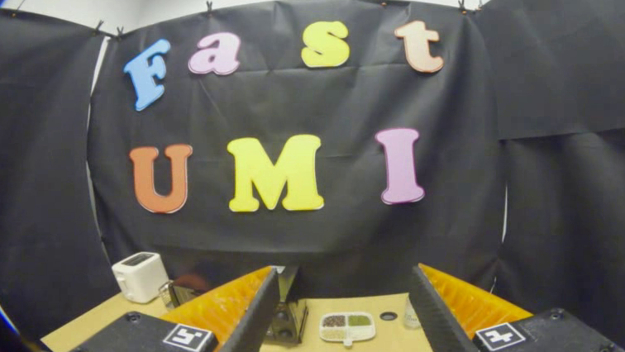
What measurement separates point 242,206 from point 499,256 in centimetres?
103.8

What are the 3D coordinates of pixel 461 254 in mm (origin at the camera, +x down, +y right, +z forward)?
(362, 567, 874)

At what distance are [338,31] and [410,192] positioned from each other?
2.574ft

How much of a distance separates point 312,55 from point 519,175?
94.2 centimetres

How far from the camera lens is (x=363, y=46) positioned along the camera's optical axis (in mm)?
927

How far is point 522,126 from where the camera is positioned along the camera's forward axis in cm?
69.1

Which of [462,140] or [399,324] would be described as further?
[462,140]

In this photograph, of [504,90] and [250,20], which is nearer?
[504,90]

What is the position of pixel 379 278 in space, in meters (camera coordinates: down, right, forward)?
(0.447, 0.238, 0.910)

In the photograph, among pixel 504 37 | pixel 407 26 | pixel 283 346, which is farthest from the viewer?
pixel 407 26

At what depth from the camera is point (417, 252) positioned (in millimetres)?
901

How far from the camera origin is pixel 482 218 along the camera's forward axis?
85.6cm

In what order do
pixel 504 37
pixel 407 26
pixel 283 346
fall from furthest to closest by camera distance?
pixel 407 26 > pixel 504 37 > pixel 283 346

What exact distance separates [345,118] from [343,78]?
18.1 centimetres

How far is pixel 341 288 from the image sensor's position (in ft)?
2.995

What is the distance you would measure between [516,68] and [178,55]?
1.401 metres

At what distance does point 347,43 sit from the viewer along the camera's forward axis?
0.933 meters

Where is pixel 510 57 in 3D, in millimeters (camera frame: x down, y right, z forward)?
(-507, 718, 682)

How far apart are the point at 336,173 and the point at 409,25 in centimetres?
77.8

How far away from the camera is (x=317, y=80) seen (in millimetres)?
949

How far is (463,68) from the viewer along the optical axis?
0.856m

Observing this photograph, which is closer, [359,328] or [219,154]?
[359,328]

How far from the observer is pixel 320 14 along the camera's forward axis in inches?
36.70
